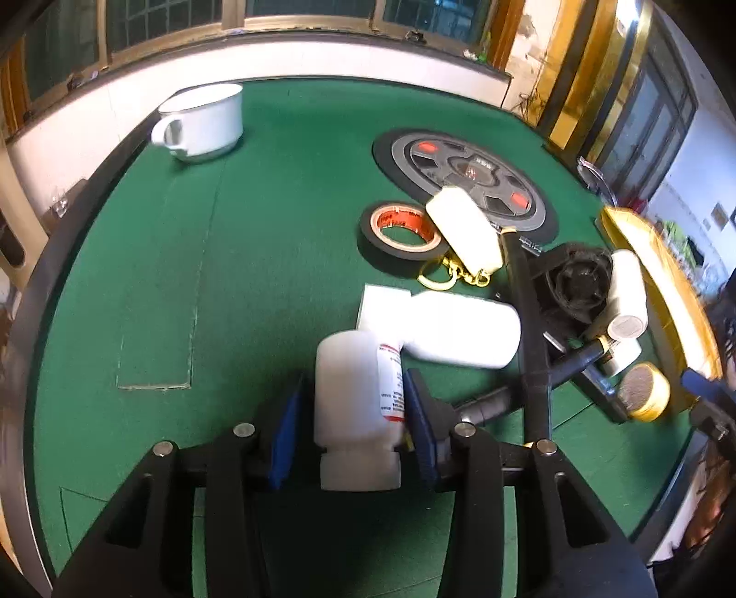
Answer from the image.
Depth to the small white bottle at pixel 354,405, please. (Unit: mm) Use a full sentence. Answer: The small white bottle at pixel 354,405 appears at a camera distance of 92 millimeters.
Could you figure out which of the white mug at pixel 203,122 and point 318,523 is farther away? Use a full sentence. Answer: Of the two, the white mug at pixel 203,122 and point 318,523, the farther is the white mug at pixel 203,122.
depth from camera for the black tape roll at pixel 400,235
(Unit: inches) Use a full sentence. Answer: Measured from the camera, the black tape roll at pixel 400,235 is 7.6 inches away.
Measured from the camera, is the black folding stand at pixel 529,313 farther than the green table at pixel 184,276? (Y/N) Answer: N.
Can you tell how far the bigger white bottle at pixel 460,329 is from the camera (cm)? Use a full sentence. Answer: The z-distance from the camera to the bigger white bottle at pixel 460,329 is 11.9 centimeters.
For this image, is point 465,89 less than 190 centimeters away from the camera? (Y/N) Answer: Y.
